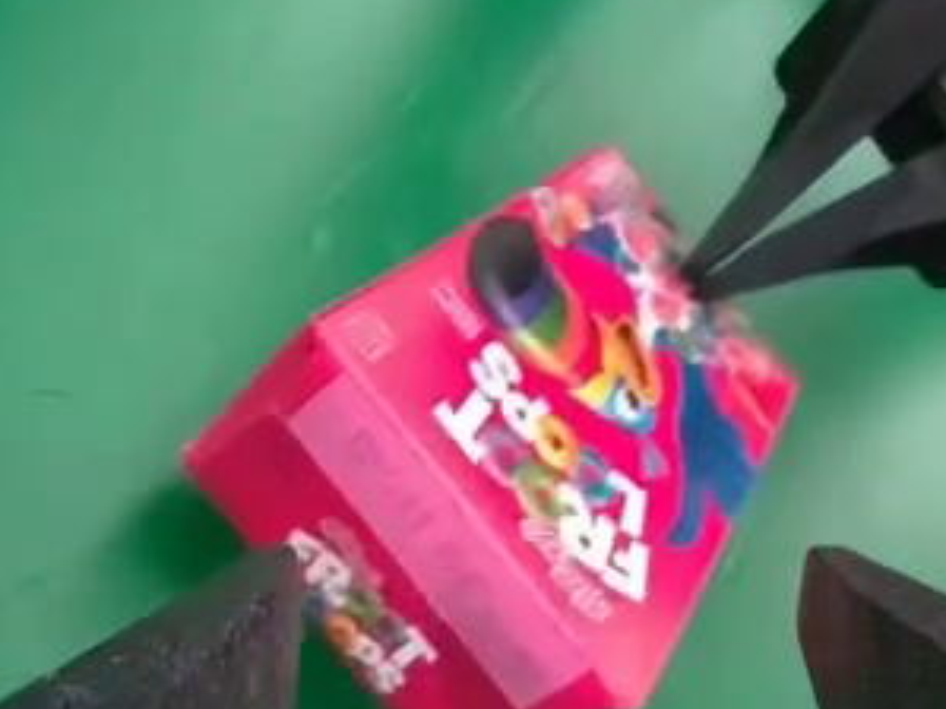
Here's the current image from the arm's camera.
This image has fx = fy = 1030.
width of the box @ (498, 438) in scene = 7 cm
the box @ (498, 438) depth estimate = 15 cm
